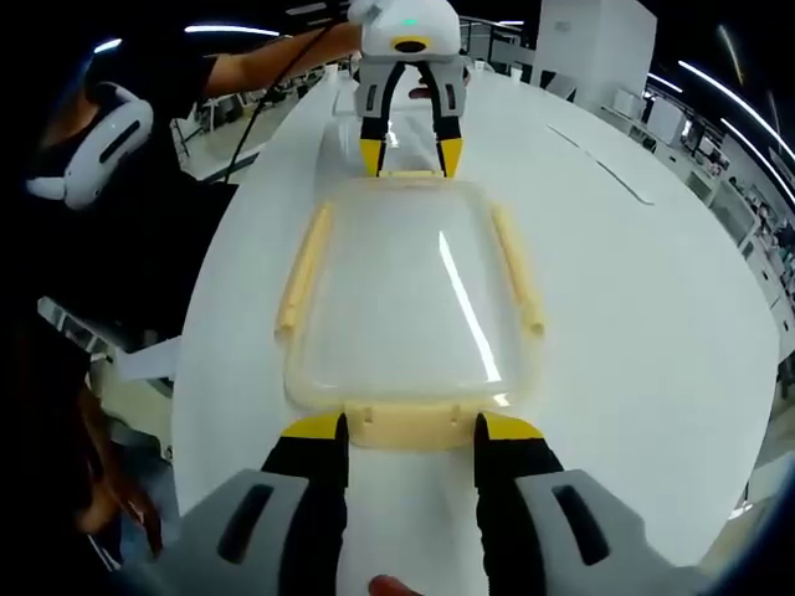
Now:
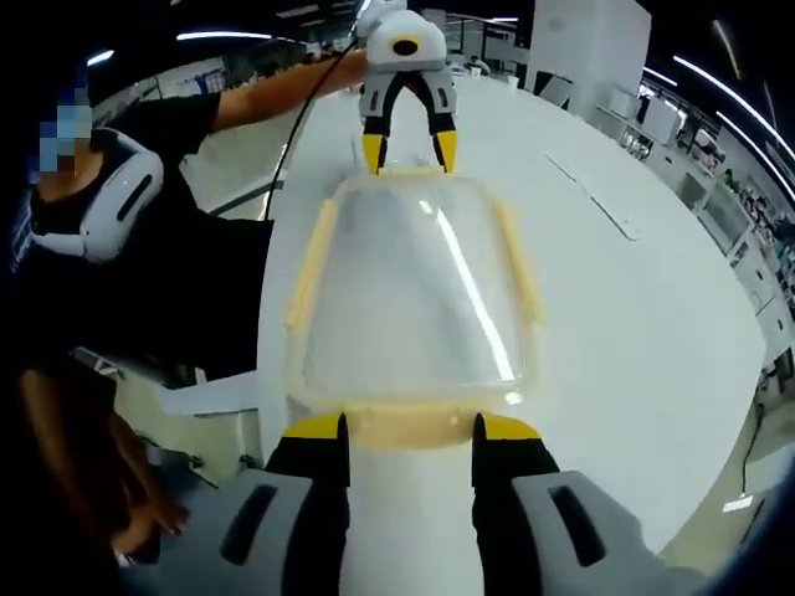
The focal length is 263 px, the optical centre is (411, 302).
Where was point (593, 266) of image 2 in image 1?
[613, 222]
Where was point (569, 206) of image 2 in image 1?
[580, 169]
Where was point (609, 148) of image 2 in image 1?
[618, 137]
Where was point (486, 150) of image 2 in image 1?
[489, 119]
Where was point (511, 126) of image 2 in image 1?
[516, 106]
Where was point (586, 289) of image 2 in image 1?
[610, 242]
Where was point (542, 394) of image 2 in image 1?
[570, 358]
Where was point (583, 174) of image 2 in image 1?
[592, 149]
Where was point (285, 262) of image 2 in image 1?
[251, 202]
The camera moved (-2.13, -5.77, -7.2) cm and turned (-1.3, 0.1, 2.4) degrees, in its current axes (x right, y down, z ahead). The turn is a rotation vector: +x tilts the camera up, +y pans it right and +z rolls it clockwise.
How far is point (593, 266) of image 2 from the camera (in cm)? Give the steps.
In image 1: (613, 222)
Lens distortion: too large to triangulate
Estimated depth ≈ 29.7 cm
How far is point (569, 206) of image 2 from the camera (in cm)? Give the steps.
In image 1: (580, 169)
Lens distortion: too large to triangulate
Estimated depth ≈ 37.3 cm
